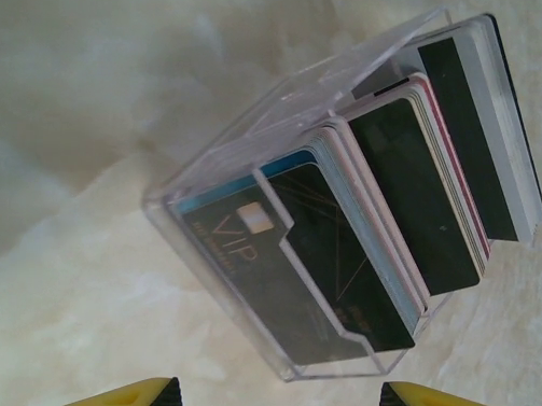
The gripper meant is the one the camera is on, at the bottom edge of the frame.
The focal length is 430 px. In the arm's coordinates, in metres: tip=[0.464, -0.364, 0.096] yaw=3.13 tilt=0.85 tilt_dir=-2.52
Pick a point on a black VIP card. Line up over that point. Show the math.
Black VIP card: pixel (388, 134)
Going straight down, the gripper lands at: (137, 343)
Offset right in the picture ~ 0.053 m
Offset up in the picture ~ 0.072 m
Picture right, in the arm's axes = (cos(yaw), sin(yaw)) = (cos(3.13), sin(3.13)) = (-1.000, 0.012)
Picture up, in the arm's axes = (-sin(yaw), cos(yaw)) = (-0.012, -1.000)
Move = offset right * picture right + offset up * picture up = 0.053 * (-1.000, 0.012) + 0.072 * (-0.012, -1.000) = (-0.054, -0.071) m
Goal = tip + move = (0.464, -0.364) + (-0.054, -0.071) = (0.410, -0.435) m
Distance to move = sqrt((-0.054)**2 + (-0.071)**2) = 0.089 m
Lined up already (within 0.02 m)? 0.089 >= 0.02, so no
